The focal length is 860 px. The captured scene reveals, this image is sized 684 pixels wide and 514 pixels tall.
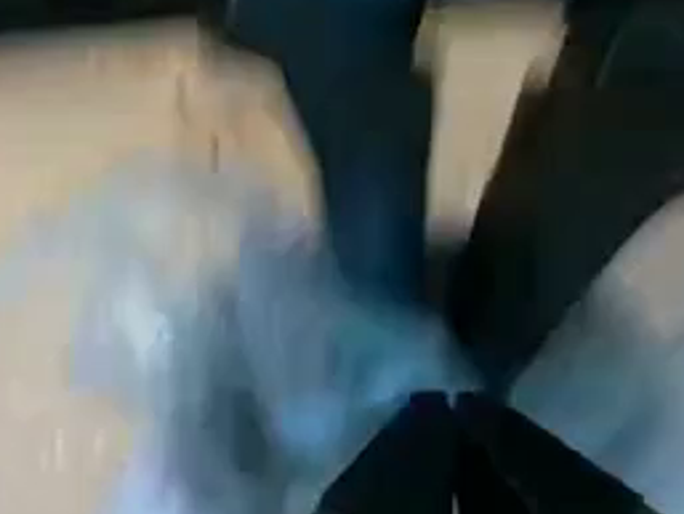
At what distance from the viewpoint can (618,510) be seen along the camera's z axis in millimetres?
71

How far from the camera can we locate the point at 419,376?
130mm

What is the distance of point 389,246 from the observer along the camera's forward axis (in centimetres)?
12.9

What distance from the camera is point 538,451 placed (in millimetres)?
85
